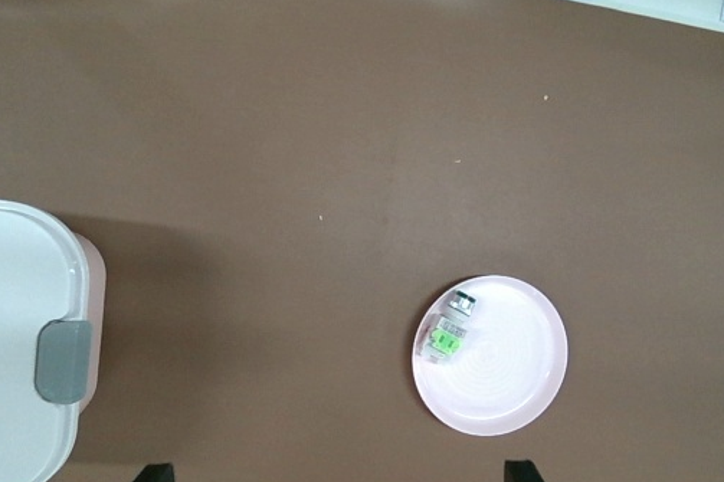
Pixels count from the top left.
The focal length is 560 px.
Which is nearest the camera out of the grey latch and the plate?
Answer: The grey latch.
What's the end-to-end length of the grey latch, in centimeters? No need to be exact.
Answer: 7 cm.
In the actual world, the grey latch seen at (64,361) is how far from the plate seen at (518,376), in centimeters? No need to be exact.
Answer: 47 cm.
Find the depth of the switch. (in centimeters) No need to be exact.
Answer: 61 cm.
